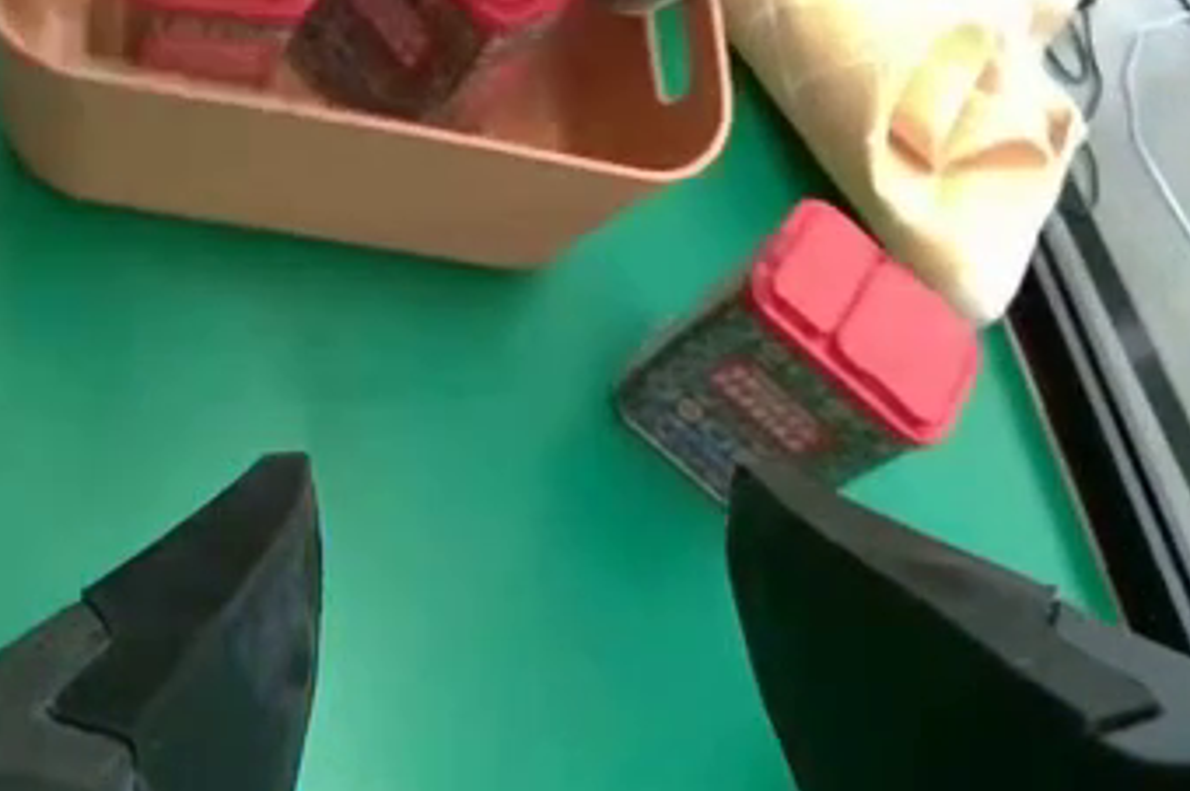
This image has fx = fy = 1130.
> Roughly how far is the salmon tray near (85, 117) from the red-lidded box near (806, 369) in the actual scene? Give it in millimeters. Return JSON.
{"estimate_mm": 195}
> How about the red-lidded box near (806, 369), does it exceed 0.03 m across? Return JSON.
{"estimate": true}
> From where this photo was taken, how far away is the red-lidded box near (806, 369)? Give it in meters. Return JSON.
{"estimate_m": 0.299}
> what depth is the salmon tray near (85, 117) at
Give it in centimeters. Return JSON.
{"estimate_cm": 27.3}
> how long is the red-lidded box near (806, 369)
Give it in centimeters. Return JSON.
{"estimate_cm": 9.0}
